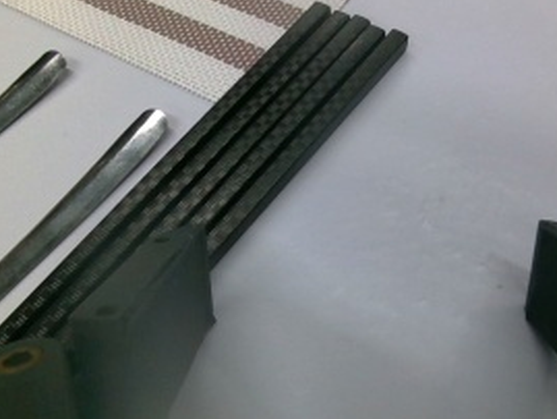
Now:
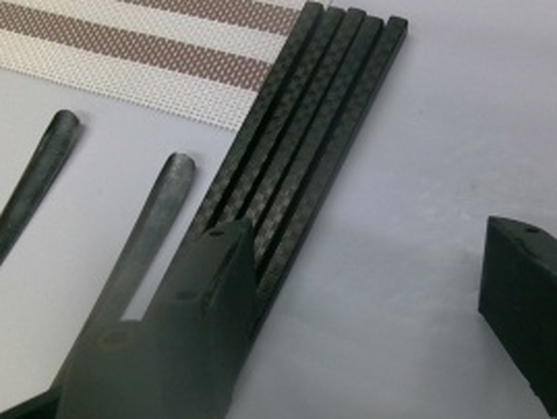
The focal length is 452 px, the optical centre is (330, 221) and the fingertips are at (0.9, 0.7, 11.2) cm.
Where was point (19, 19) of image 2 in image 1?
out of view
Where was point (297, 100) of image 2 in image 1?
[283, 84]
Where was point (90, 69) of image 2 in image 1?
[92, 23]
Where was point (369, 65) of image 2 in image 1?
[362, 67]
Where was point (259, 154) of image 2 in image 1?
[232, 125]
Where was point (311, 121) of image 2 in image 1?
[292, 105]
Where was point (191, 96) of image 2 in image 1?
[182, 65]
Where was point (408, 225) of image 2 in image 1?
[367, 223]
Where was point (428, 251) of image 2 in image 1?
[381, 252]
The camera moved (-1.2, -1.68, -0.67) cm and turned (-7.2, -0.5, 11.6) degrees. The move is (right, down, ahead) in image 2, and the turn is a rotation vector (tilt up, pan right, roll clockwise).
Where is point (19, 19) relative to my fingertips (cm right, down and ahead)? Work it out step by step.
In image 1: out of view, so can't triangulate
Depth by eye ~ 16.1 cm
Right of the camera ~ -11.2 cm
Down from the camera ~ -7.3 cm
From the fingertips = (right, down, depth) - fingertips = (-11.2, -7.3, 16.1) - (0.9, 0.7, 11.2) = (-12.1, -8.0, 4.9) cm
Would closing now pinch that exact spot? no
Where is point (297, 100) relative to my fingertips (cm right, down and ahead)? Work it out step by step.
In image 1: (283, 84)
Lens distortion: small
With the camera's turn undone = (283, 84) rotated by (7.2, 0.5, -11.6) degrees = (251, 32)
Shift in y = 32 - 100 = -68 px
Pixels from centre = 32 - 221 = -189 px
Depth = (focal length * move down - pixels from centre * move ahead) / shift = (452 * (-1.68) - (-189) * (-0.67)) / (-68) = (-759.36 - 126.63) / (-68) = -885.99 / (-68) = 13.0 cm
Right of the camera = (x - centre x) * depth / focal length = (297 - 330) * 13.0 / 452 = -0.9 cm
Down from the camera = (y - centre y) * depth / focal length = (100 - 221) * 13.0 / 452 = -3.5 cm
From the fingertips = (right, down, depth) - fingertips = (-0.9, -3.5, 13.0) - (0.9, 0.7, 11.2) = (-1.8, -4.2, 1.8) cm
Would closing now pinch that exact spot? no
